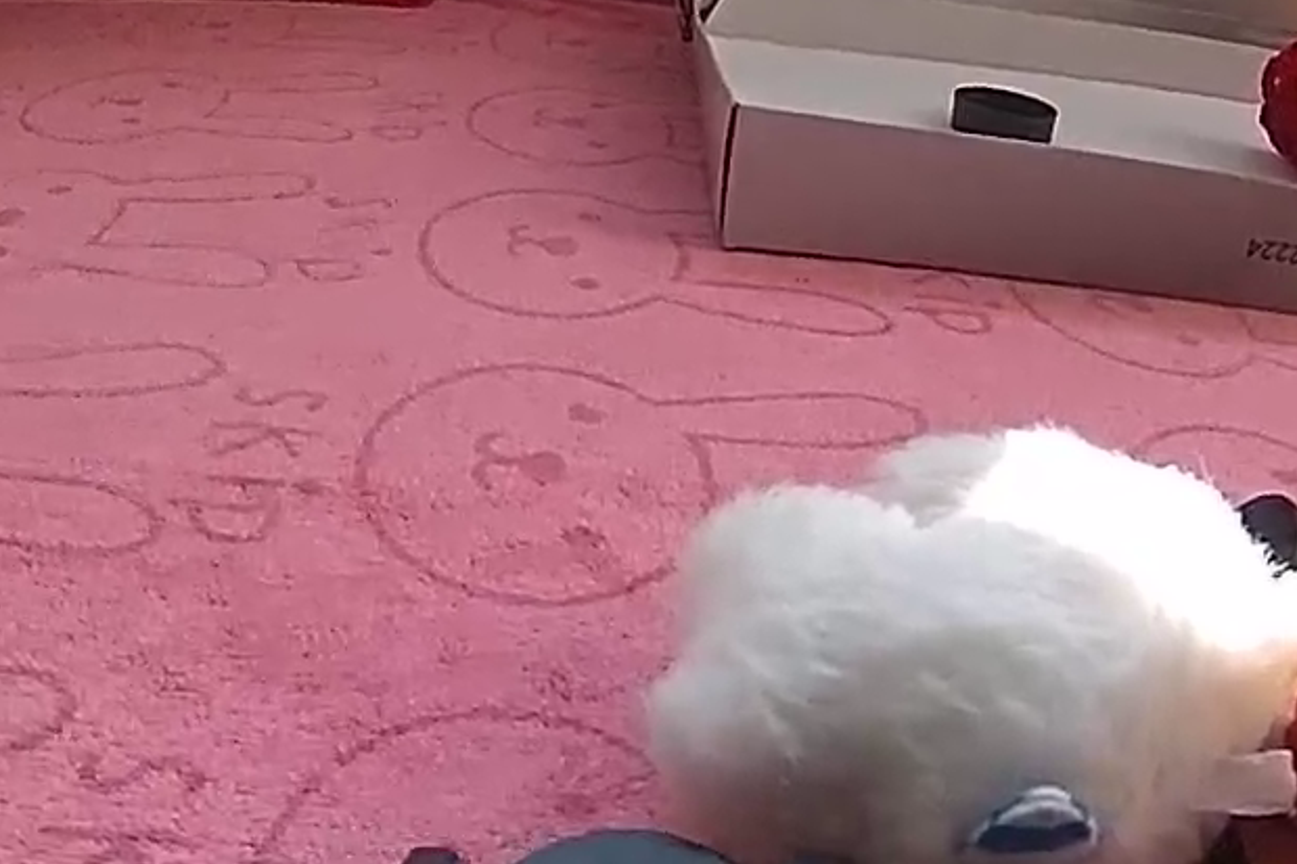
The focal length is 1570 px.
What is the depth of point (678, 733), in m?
0.177
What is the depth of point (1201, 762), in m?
0.170
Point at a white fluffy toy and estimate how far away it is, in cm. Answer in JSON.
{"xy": [1009, 670], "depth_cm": 16.7}
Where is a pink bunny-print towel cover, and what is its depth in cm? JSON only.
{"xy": [9, 490], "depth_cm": 24.9}
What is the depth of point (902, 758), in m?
0.166
